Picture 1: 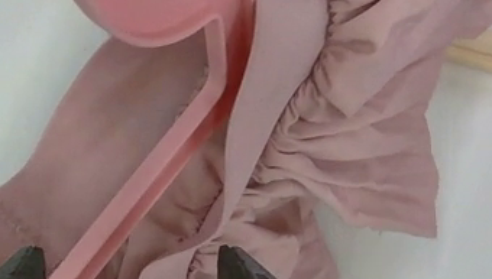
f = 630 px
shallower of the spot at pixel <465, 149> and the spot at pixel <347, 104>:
spot at pixel <347, 104>
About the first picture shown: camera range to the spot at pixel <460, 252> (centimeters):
48.7
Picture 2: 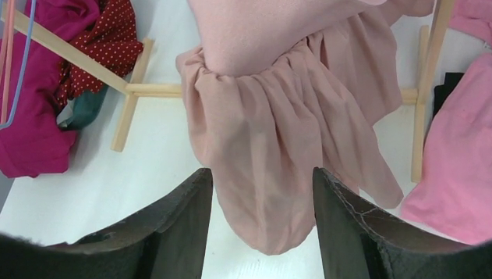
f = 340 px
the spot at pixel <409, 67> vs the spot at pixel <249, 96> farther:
spot at pixel <409, 67>
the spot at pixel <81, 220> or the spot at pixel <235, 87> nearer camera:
spot at pixel <235, 87>
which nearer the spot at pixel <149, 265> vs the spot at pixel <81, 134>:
spot at pixel <149, 265>
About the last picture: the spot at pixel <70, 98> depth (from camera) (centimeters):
71.4
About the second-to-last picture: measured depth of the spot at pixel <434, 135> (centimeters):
51.2
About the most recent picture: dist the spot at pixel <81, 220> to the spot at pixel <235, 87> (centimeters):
66.3
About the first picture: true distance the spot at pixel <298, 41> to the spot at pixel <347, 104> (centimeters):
3.5
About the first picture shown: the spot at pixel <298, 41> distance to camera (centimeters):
19.2
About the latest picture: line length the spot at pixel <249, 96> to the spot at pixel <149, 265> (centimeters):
14.3
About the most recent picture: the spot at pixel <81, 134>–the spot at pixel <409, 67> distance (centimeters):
71.6
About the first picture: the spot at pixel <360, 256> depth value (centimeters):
47.7
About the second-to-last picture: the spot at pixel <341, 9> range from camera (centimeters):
20.5
